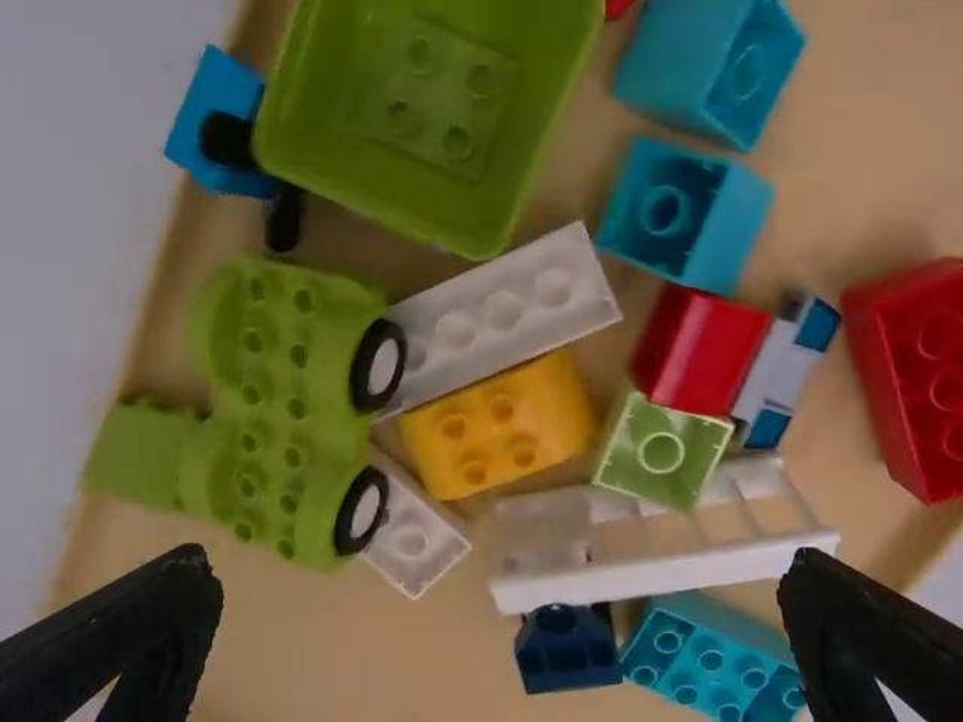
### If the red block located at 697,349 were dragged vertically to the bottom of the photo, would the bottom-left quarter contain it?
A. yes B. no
B

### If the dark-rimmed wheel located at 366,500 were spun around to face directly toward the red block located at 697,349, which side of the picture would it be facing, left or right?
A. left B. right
B

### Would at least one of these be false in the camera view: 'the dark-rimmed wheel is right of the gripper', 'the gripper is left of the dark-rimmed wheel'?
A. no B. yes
B

